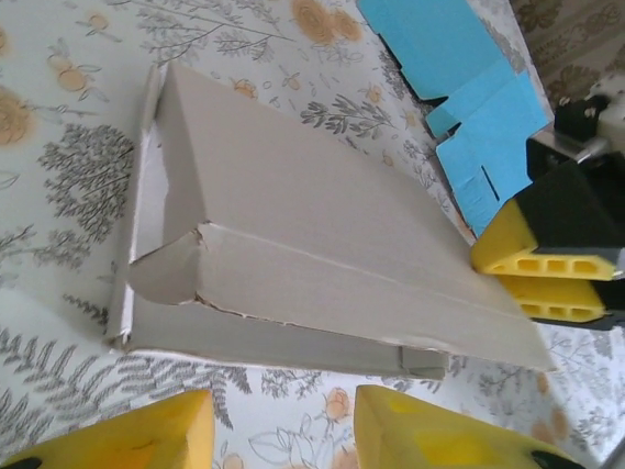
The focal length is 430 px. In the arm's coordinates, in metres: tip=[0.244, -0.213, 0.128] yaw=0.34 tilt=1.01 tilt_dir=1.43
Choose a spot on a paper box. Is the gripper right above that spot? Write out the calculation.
Paper box: pixel (279, 248)
Going straight down, the gripper lands at: (126, 421)
Error right in the image ≈ 0.010 m
Error up in the image ≈ 0.046 m
Image right, in the arm's axes = (cos(yaw), sin(yaw)) = (cos(0.34), sin(0.34)) = (0.943, 0.333)
Image up, in the arm's axes = (-sin(yaw), cos(yaw)) = (-0.333, 0.943)
Move = error right · image right + error up · image up = 0.010 · (0.943, 0.333) + 0.046 · (-0.333, 0.943) = (-0.006, 0.047) m
Goal = tip + move = (0.244, -0.213) + (-0.006, 0.047) = (0.238, -0.166) m
Length of the move = √((-0.006)² + 0.047²) = 0.047 m
Lined up (within 0.02 m)? 0.047 ≥ 0.02, so no
